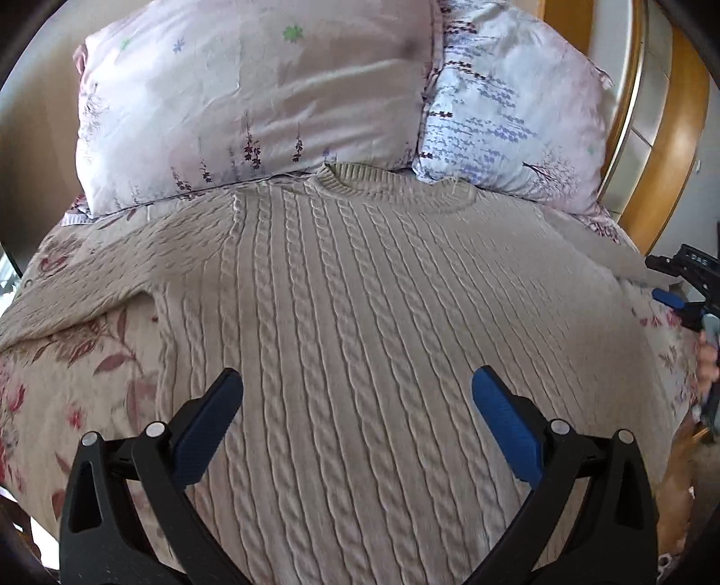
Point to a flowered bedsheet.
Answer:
(68, 360)

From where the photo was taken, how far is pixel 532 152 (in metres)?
0.311

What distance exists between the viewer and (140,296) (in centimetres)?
19.7

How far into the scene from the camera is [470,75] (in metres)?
0.272

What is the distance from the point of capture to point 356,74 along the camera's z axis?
0.821 feet

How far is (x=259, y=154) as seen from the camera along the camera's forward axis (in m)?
0.285

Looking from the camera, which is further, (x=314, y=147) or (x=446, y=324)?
(x=314, y=147)

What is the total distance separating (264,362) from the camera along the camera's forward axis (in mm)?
166

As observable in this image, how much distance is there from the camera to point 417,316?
7.88 inches

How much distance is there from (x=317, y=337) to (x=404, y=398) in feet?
0.225

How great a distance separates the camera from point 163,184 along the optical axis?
27.1 centimetres

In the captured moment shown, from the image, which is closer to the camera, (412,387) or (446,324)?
(412,387)

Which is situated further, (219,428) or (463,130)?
(463,130)

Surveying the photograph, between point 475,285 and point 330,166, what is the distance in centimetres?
23.0

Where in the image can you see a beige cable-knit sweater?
(360, 293)

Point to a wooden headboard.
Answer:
(675, 113)

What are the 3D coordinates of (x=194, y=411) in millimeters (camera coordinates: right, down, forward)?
(-54, 38, 74)

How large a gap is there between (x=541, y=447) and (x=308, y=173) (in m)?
0.365

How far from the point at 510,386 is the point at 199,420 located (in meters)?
0.182

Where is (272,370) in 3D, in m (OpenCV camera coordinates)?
(-0.053, 0.046, 0.162)
